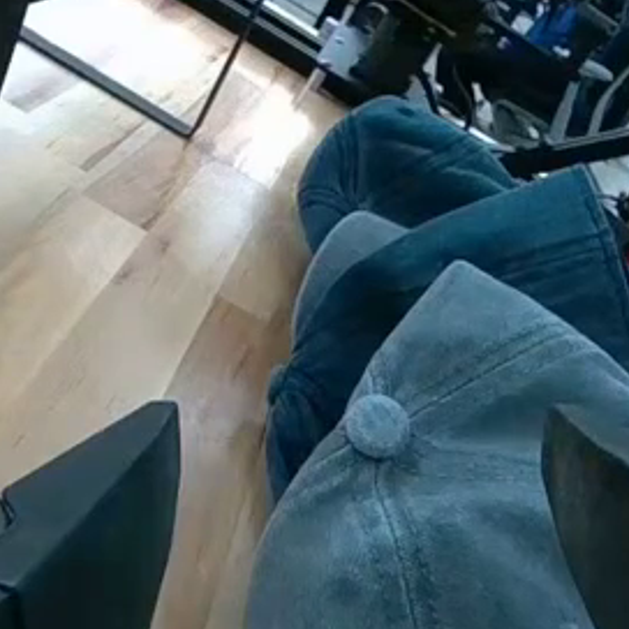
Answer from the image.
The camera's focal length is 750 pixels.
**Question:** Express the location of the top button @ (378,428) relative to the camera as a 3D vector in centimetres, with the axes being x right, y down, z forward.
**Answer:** (1.9, 2.5, 17.3)

